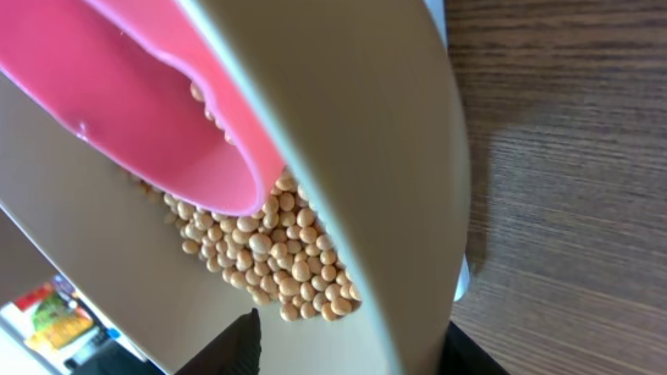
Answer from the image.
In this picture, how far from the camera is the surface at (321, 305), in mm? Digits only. 141
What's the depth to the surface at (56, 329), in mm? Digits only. 2070
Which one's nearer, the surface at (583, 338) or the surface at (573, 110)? surface at (573, 110)
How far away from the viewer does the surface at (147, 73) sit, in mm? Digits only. 131
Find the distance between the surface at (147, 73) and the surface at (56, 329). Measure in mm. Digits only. 2495
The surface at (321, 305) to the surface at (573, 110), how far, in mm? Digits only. 102
